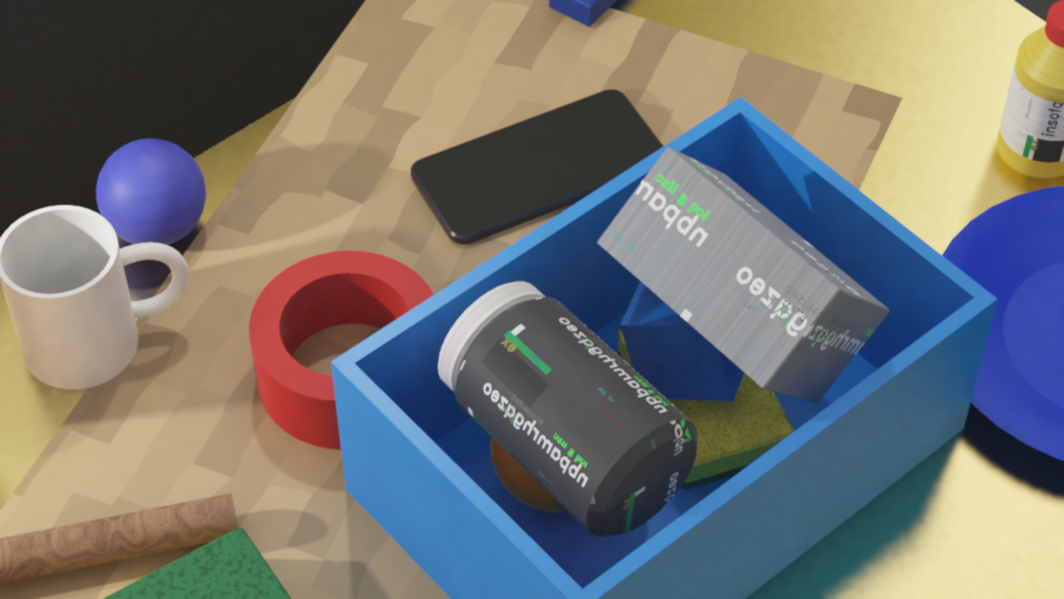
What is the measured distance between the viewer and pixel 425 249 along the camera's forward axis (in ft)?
4.49

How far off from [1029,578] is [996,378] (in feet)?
0.43

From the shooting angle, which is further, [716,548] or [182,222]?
[182,222]

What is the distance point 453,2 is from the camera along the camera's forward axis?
1.51 meters

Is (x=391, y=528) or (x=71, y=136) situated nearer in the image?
(x=391, y=528)

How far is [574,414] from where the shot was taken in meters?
1.10

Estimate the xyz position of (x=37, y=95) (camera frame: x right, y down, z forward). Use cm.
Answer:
(-39.2, -16.2, 174.3)

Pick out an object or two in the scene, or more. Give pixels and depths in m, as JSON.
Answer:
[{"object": "jar", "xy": [568, 408], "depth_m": 1.106}, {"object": "phone", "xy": [533, 165], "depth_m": 1.401}]

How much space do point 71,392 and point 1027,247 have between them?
0.59 metres

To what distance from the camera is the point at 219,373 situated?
4.288 feet

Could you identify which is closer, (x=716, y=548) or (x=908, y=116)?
(x=716, y=548)

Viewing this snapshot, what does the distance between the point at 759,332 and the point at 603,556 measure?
0.558ft

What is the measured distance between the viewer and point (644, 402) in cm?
110.7

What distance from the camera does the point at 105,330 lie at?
1272mm

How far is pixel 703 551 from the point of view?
1125 mm

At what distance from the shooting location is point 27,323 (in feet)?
4.13

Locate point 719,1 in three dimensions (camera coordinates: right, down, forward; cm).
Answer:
(12.9, -20.5, 150.9)

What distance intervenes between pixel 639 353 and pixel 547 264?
0.07 m
